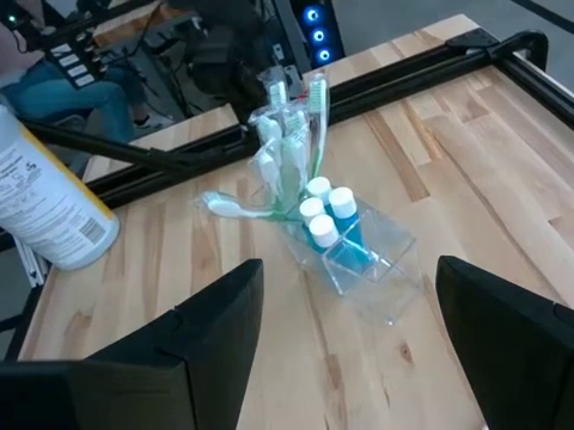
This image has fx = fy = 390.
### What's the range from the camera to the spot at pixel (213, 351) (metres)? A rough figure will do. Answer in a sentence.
In this image, the depth of the spot at pixel (213, 351) is roughly 0.07 metres.

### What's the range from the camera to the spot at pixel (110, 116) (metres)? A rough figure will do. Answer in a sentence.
In this image, the depth of the spot at pixel (110, 116) is roughly 1.62 metres.

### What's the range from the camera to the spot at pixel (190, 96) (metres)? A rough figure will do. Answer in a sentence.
In this image, the depth of the spot at pixel (190, 96) is roughly 1.65 metres.

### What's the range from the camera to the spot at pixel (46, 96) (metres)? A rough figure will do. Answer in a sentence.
In this image, the depth of the spot at pixel (46, 96) is roughly 1.61 metres.

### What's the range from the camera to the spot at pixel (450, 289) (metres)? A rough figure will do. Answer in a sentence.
In this image, the depth of the spot at pixel (450, 289) is roughly 0.10 metres.

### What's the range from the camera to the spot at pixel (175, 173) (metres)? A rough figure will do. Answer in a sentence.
In this image, the depth of the spot at pixel (175, 173) is roughly 0.62 metres.

